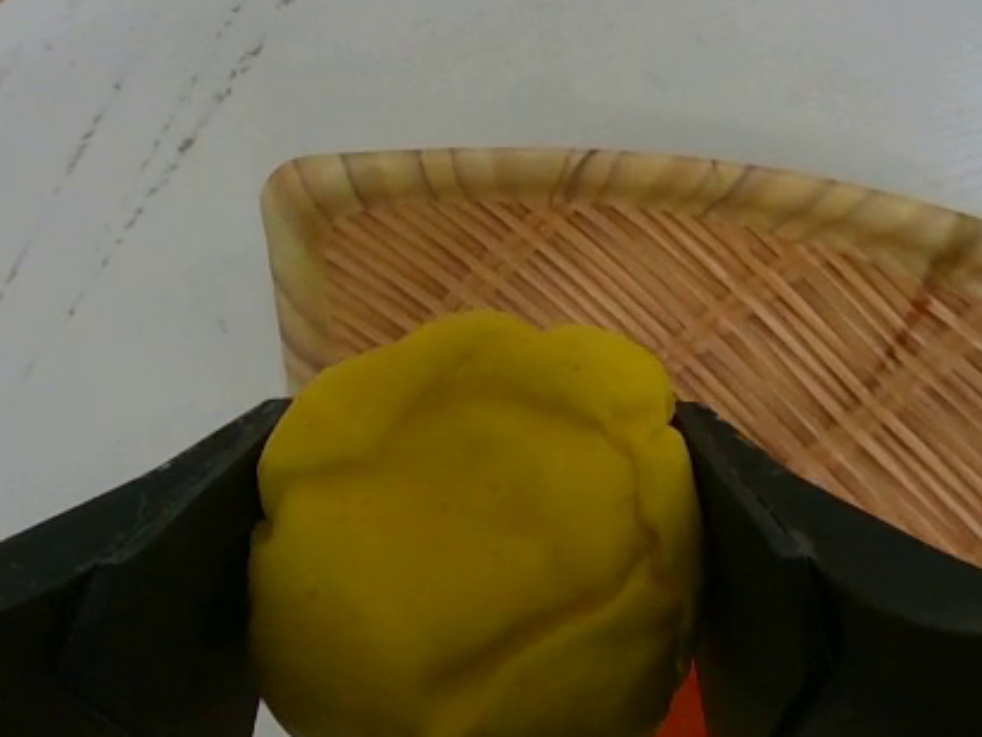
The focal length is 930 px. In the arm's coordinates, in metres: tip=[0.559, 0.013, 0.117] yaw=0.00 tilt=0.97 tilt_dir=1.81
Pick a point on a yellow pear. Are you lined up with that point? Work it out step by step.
Yellow pear: pixel (474, 521)
Spot straight below the gripper: (482, 423)
Offset right in the picture ≈ 0.015 m
Offset up in the picture ≈ -0.009 m
Picture right, in the arm's axes = (cos(yaw), sin(yaw)) = (cos(0.00), sin(0.00)) = (1.000, 0.000)
Picture up, in the arm's axes = (-sin(yaw), cos(yaw)) = (0.000, 1.000)
Move = offset right × picture right + offset up × picture up = 0.015 × (1.000, 0.000) + (-0.009) × (0.000, 1.000) = (0.015, -0.009) m
New position = tip + move = (0.559, 0.013) + (0.015, -0.009) = (0.574, 0.004) m
Length of the move = √(0.015² + (-0.009)²) = 0.017 m
Lined up (within 0.02 m)? 0.017 < 0.02, so yes
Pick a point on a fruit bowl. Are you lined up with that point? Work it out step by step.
Fruit bowl: pixel (911, 355)
Spot straight below the gripper: (482, 423)
Offset right in the picture ≈ 0.068 m
Offset up in the picture ≈ 0.011 m
Picture right, in the arm's axes = (cos(yaw), sin(yaw)) = (cos(0.00), sin(0.00)) = (1.000, 0.000)
Picture up, in the arm's axes = (-sin(yaw), cos(yaw)) = (0.000, 1.000)
Move = offset right × picture right + offset up × picture up = 0.068 × (1.000, 0.000) + 0.011 × (0.000, 1.000) = (0.068, 0.011) m
New position = tip + move = (0.559, 0.013) + (0.068, 0.011) = (0.627, 0.024) m
Length of the move = √(0.068² + 0.011²) = 0.069 m
Lined up (within 0.02 m)? 0.069 ≥ 0.02, so no
